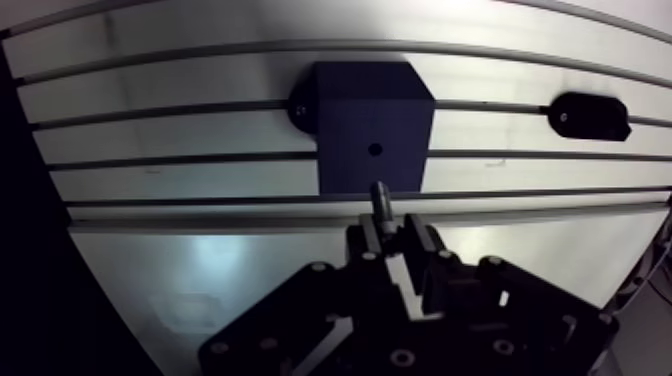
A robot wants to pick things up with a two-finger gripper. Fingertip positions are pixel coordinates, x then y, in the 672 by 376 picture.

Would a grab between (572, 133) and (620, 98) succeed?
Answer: No

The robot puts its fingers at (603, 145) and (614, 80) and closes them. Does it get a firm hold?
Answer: Yes

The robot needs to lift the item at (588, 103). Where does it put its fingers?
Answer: [[584, 143], [598, 84]]

